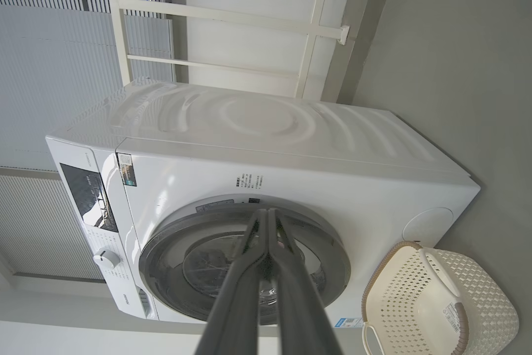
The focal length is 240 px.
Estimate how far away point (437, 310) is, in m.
0.57
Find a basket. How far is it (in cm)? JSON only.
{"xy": [439, 311], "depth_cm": 56.5}
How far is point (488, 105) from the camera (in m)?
0.49
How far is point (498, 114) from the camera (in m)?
0.46
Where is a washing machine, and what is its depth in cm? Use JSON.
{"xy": [182, 156], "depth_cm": 41.7}
